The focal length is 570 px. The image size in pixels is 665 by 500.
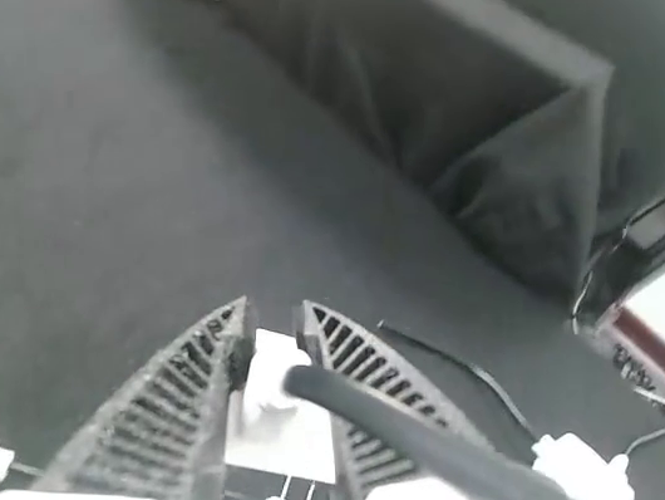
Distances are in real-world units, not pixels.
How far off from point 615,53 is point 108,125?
1.085 ft

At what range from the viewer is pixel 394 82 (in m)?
0.435

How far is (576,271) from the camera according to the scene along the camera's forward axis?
1.408ft

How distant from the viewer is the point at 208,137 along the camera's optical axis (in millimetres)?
422

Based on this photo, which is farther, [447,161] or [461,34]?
[447,161]

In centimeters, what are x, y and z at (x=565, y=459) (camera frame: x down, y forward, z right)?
(11.8, 32.8, 13.1)

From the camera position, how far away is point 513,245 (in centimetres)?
43.2

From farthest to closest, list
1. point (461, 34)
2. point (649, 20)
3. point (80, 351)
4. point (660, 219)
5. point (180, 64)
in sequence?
point (660, 219) > point (180, 64) > point (461, 34) > point (649, 20) > point (80, 351)

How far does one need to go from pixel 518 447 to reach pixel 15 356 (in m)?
0.282

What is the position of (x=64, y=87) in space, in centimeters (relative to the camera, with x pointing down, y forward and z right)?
(-11.5, 39.8, -18.9)

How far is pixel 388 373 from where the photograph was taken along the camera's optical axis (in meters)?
0.106

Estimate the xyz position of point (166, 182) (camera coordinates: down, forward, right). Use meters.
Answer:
(-0.045, 0.376, -0.111)

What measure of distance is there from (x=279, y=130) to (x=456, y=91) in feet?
0.474

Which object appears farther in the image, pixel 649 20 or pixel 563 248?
pixel 563 248

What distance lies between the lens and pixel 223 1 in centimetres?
53.2

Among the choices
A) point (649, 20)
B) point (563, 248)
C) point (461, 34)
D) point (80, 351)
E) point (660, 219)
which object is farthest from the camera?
point (660, 219)

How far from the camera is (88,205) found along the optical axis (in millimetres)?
340

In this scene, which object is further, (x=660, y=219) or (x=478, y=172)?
(x=660, y=219)

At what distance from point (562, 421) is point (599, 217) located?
0.149m

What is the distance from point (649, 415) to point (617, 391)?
26mm

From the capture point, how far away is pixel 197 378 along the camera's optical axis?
0.333ft

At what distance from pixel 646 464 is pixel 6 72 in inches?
19.85

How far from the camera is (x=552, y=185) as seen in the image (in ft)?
1.275
